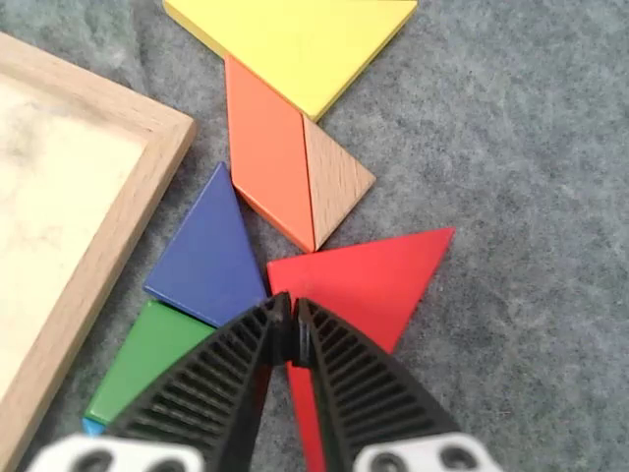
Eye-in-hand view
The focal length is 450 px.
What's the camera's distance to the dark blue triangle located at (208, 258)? 14 centimetres.
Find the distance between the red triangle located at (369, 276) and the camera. 15 centimetres.
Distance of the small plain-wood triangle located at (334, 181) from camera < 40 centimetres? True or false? True.
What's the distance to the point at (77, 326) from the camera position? 13 centimetres.
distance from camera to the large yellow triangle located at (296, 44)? 16 centimetres.
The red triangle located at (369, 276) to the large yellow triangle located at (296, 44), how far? 9 centimetres.
